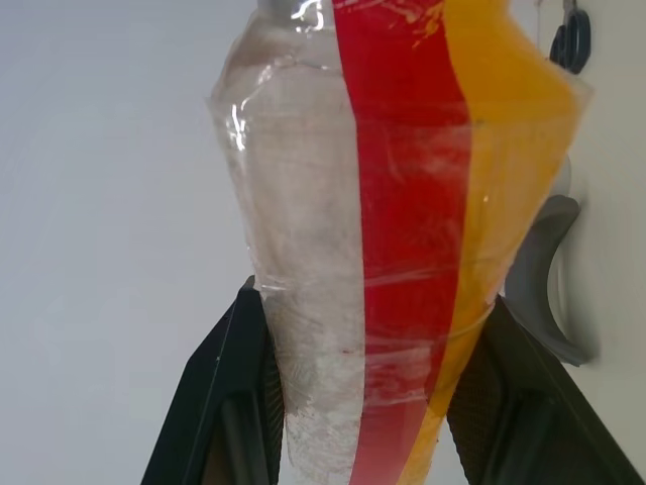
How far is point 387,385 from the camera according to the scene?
0.223 feet

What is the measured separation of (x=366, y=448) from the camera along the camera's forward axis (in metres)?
0.08

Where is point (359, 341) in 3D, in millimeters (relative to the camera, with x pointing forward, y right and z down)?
(64, 6, 15)

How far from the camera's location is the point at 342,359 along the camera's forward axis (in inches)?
2.63

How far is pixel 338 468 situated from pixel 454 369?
0.125 feet

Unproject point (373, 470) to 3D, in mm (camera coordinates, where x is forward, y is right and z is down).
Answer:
(84, 11, 48)

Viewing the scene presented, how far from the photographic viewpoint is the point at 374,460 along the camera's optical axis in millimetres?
81

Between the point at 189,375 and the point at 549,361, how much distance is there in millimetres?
58

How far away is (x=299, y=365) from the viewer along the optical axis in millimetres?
70

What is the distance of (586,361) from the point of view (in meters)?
0.38

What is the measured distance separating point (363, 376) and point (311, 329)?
0.01 meters

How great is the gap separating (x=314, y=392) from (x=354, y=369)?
1.1 cm

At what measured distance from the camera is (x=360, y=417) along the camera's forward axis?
7.4 cm

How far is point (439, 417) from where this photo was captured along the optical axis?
74 millimetres

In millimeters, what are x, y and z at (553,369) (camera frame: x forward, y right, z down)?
(63, 37, 20)

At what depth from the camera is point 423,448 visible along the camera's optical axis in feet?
0.26
